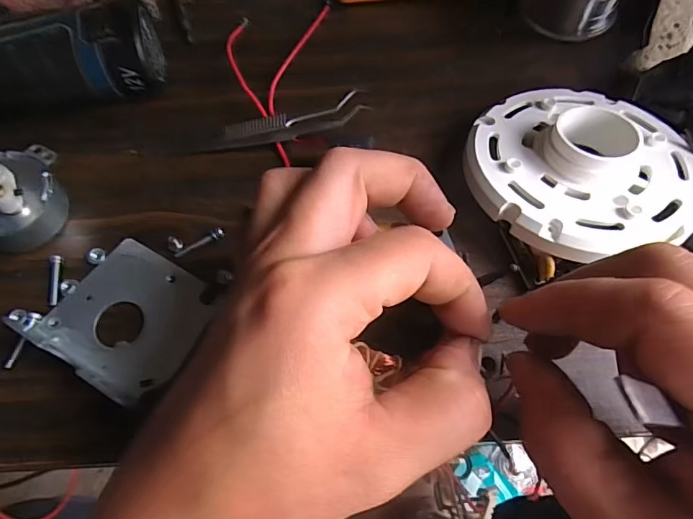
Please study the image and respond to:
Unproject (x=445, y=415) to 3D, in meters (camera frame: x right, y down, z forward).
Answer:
(0.028, 0.044, 0.127)

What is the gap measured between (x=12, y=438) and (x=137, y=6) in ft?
0.749

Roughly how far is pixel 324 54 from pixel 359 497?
0.262m

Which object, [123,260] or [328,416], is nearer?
[328,416]

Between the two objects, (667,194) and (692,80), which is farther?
(692,80)

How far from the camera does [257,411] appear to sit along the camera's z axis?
4.63 inches

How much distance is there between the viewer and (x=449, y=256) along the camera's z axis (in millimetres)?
143

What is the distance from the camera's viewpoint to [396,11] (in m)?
0.308

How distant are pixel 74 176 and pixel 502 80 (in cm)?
26.4

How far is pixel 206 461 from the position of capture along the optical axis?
12.2 cm

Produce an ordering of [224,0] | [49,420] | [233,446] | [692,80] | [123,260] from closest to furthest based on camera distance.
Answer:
1. [233,446]
2. [49,420]
3. [123,260]
4. [692,80]
5. [224,0]

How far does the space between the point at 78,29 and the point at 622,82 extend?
30.8 cm

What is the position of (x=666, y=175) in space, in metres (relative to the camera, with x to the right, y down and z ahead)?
(0.159, -0.042, 0.223)

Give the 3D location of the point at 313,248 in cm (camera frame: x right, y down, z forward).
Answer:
(-1.1, -0.4, 14.6)

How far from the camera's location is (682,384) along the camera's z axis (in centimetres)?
10.5

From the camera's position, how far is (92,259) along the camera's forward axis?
0.750 ft

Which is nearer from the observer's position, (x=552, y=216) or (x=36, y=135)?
(x=552, y=216)

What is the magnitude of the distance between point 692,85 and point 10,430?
0.392 metres

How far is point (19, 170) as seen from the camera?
0.732 ft

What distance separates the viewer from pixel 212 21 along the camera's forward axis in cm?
30.7

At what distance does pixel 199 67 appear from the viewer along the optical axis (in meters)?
0.288

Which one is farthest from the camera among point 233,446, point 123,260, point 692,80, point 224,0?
point 224,0

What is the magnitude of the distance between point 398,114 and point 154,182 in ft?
0.482
